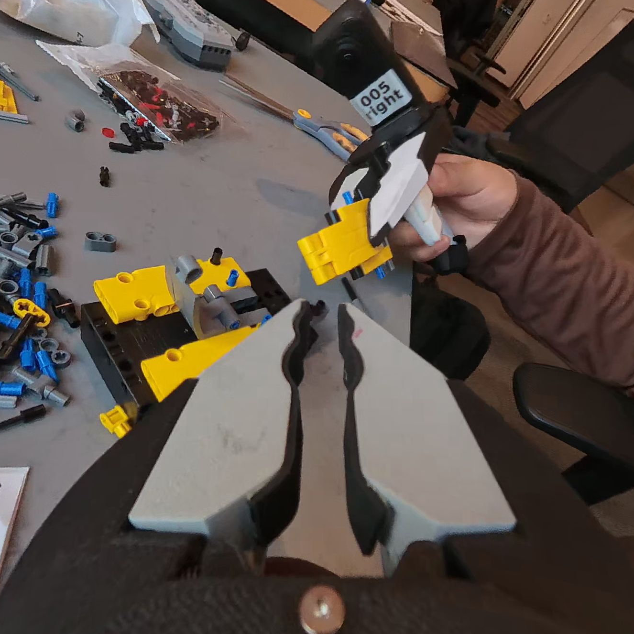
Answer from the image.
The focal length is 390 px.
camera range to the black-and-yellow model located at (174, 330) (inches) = 7.3
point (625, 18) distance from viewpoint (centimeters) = 472.5
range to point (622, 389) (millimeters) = 389
